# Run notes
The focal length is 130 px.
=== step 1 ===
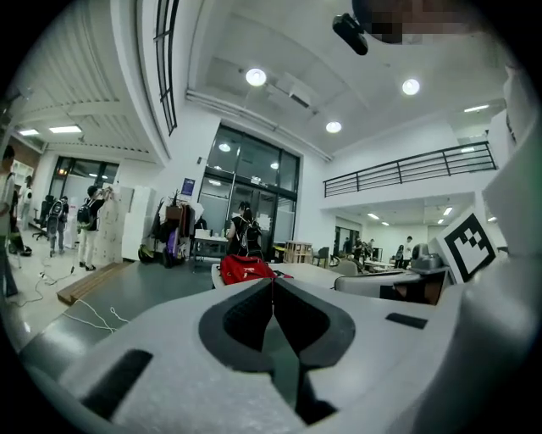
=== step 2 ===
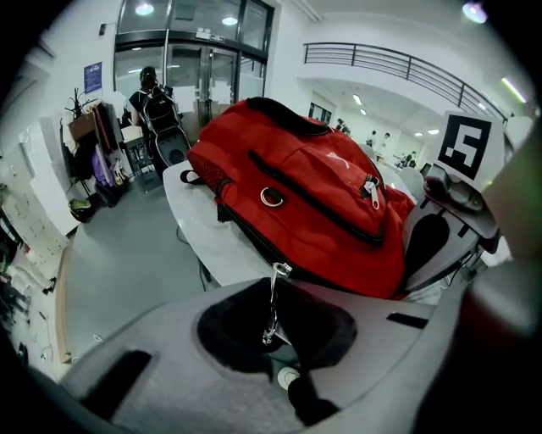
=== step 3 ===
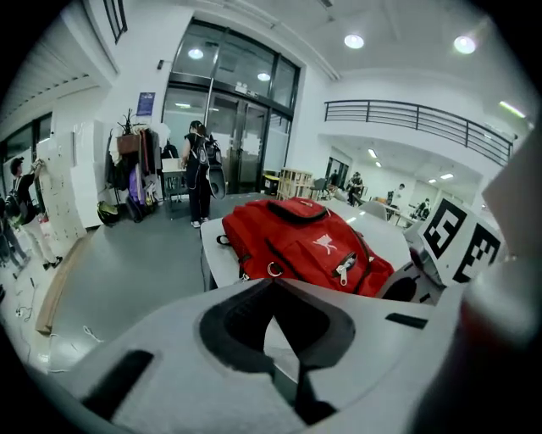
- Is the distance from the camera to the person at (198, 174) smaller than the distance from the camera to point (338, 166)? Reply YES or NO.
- YES
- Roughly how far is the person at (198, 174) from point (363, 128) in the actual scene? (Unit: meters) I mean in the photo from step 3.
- Looks like 4.41 m.
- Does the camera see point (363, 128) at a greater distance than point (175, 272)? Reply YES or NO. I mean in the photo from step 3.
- YES
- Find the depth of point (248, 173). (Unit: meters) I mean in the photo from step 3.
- Its depth is about 3.32 m.
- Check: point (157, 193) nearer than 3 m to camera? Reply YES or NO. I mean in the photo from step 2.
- YES
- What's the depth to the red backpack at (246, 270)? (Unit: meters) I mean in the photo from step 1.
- It's roughly 0.80 m from the lens.
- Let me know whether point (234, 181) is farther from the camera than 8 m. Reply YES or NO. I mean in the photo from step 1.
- NO
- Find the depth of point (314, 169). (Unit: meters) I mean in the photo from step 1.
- It's roughly 5.00 m from the lens.
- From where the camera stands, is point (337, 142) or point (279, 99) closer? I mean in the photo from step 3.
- Closer: point (279, 99)
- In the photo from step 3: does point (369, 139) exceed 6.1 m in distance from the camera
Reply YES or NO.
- NO
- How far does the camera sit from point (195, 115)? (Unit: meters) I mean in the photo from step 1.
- Point (195, 115) sits about 2.85 m away.
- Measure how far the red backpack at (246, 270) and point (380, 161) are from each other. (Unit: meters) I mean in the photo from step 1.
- They're about 4.88 m apart.
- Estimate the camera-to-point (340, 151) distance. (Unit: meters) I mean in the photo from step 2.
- Roughly 0.22 m from the viewpoint.
